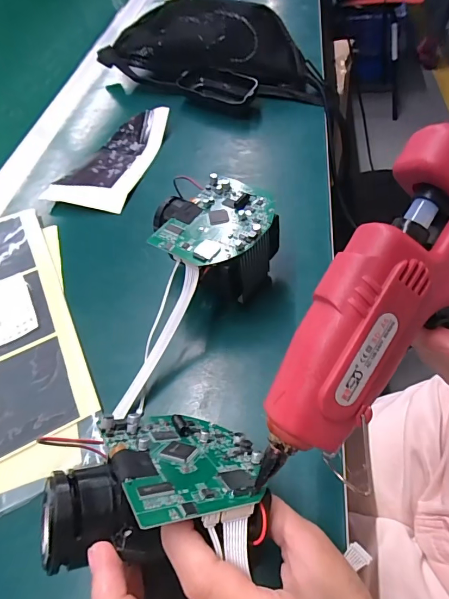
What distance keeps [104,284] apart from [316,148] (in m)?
0.289

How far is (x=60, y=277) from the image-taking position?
37.2cm

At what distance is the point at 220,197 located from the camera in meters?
0.319

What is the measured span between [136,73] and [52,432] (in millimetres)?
509

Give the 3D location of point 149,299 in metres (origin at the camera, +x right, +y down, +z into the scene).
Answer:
(-0.063, 0.001, 0.340)

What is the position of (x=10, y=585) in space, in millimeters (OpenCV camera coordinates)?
(-122, 164, 230)

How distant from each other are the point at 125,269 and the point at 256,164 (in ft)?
0.645

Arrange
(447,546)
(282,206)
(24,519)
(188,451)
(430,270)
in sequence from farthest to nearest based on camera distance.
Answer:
(282,206)
(447,546)
(24,519)
(188,451)
(430,270)

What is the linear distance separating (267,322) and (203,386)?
0.074 m

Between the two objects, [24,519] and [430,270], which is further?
[24,519]

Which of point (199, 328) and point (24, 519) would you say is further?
point (199, 328)

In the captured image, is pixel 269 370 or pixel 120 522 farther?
pixel 269 370

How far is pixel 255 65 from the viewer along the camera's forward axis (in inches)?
21.13

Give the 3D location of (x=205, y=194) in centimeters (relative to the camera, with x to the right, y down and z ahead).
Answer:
(-1.4, -8.4, 32.0)

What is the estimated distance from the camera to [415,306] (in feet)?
0.497

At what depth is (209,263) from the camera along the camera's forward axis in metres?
0.274

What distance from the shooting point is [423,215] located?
0.534 feet

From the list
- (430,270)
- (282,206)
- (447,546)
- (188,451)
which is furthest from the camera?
(282,206)

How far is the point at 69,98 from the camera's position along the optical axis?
24.12 inches

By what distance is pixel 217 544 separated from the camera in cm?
15.2

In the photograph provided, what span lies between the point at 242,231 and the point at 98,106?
41.2cm

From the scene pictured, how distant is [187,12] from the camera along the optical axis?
1.773 ft

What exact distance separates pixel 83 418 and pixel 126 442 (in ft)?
0.315
